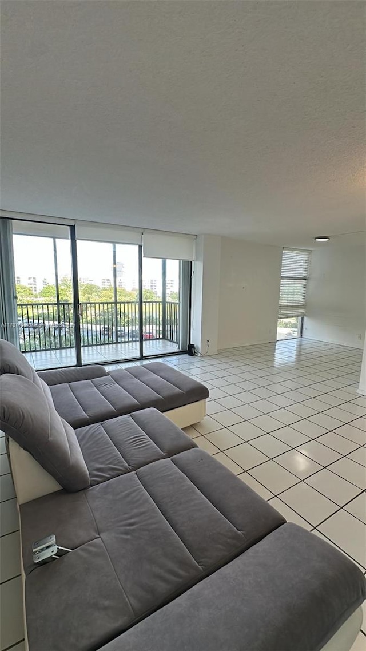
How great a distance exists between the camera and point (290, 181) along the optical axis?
7.47ft

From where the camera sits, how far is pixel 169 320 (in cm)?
600

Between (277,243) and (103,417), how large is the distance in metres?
5.24

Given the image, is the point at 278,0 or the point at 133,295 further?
the point at 133,295

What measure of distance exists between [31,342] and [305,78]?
572 cm

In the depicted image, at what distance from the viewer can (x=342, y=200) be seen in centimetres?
280

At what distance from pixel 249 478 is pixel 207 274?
3.69 metres

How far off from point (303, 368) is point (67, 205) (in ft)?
14.2

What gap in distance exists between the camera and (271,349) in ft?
20.0

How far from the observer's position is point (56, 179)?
2.36 meters

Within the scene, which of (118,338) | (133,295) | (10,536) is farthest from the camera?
(118,338)

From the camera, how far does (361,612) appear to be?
1.04 m

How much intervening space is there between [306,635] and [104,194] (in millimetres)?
3139

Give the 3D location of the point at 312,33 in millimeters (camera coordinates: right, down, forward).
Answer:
(437, -985, 930)

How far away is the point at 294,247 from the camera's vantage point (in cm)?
667

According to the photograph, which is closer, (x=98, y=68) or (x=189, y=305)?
(x=98, y=68)

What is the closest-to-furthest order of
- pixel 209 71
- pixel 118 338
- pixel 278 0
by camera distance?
pixel 278 0 → pixel 209 71 → pixel 118 338

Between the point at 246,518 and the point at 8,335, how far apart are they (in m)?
3.91

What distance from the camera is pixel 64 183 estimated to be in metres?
2.46

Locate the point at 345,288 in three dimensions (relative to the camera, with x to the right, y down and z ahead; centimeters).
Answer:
(382, -87, 647)

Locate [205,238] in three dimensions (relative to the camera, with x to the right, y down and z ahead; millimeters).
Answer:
(407, -1562, 4973)

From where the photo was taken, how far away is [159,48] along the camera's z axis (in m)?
1.00

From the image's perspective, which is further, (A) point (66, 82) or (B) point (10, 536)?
(B) point (10, 536)
